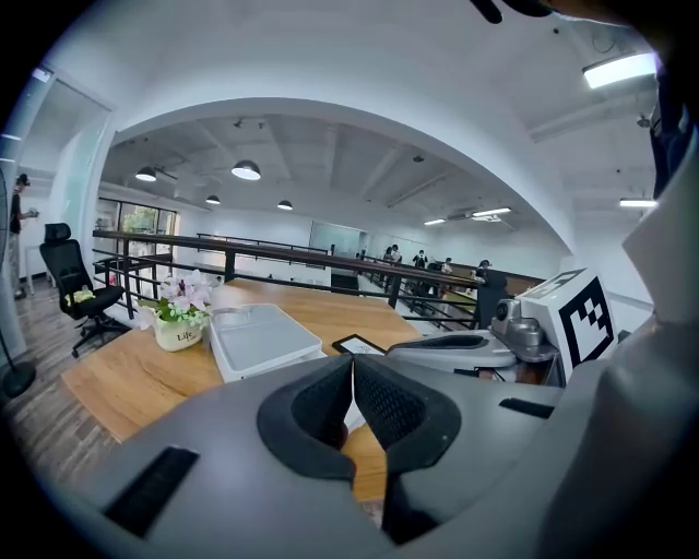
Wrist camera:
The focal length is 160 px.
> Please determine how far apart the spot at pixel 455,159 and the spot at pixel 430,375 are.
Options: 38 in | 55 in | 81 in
81 in
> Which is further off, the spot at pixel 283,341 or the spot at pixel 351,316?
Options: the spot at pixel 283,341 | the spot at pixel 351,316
the spot at pixel 351,316
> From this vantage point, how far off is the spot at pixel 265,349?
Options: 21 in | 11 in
11 in
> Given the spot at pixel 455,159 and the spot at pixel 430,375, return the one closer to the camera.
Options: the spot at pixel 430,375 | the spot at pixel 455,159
the spot at pixel 430,375
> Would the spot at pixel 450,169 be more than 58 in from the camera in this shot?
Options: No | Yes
Yes
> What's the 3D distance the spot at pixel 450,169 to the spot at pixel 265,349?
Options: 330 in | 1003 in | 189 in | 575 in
189 in
